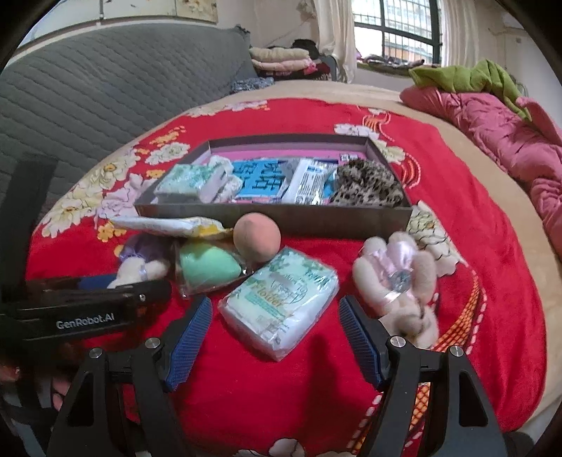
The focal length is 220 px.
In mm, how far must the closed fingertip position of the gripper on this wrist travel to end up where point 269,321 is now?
16

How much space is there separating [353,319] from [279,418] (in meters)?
0.082

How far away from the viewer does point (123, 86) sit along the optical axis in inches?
19.17

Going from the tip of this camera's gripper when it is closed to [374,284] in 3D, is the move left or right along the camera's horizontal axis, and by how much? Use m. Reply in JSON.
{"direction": "right", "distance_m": 0.067}

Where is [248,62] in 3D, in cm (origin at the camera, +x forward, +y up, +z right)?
(133.0, 146.8, -23.4)

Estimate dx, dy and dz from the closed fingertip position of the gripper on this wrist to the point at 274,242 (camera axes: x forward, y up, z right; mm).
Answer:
(36, 36, -3)

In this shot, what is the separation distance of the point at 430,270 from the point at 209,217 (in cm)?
19.5

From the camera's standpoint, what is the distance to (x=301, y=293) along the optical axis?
0.144 m

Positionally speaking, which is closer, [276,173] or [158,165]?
[276,173]

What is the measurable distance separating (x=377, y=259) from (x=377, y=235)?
0.144 ft

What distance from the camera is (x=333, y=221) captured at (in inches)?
7.28

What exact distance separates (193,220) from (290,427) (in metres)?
0.160

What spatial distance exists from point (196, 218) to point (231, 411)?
141 millimetres

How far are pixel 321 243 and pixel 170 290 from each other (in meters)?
0.138

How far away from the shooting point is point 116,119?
0.510 m

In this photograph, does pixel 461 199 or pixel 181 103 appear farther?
pixel 181 103

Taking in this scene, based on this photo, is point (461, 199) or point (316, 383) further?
point (461, 199)

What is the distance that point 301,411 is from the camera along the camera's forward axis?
0.103 meters

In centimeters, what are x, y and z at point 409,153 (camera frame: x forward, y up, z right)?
(33.0, 16.5, 24.9)

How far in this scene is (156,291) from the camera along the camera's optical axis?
0.144 m

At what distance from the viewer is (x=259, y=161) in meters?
0.332

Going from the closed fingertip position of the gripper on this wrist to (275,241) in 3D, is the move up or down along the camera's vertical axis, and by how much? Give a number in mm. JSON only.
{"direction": "up", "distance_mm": 36}

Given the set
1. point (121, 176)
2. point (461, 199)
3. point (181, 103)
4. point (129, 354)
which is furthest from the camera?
point (181, 103)

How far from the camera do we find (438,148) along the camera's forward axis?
36.3 cm

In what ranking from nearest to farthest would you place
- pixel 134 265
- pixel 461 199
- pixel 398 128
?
1. pixel 134 265
2. pixel 461 199
3. pixel 398 128

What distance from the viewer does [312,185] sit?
0.211 m

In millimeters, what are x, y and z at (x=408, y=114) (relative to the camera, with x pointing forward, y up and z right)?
(623, 490, 509)
